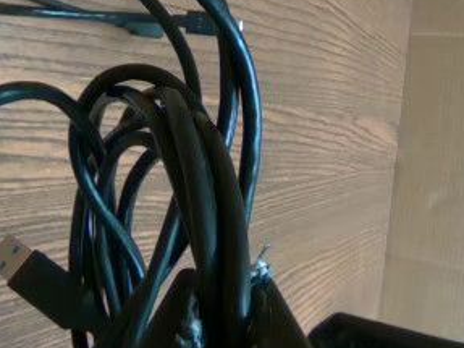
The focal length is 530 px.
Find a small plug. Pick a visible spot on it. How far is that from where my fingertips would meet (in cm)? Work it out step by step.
Where the fingertips would meet: pixel (227, 298), depth ~ 9.5 cm
Small plug: pixel (42, 282), depth ~ 16.7 cm
Forward = object depth - fingertip depth = 16.7 - 9.5 = 7.2 cm
Right of the fingertips ~ -6.0 cm
Down from the fingertips ~ 2.0 cm
Total distance = sqrt(forward**2 + right**2 + down**2) = sqrt(7.2**2 + (-6.0)**2 + 2.0**2) = 9.6 cm
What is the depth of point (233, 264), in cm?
8.8
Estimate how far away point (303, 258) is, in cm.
57.3
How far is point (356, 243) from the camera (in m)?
0.74
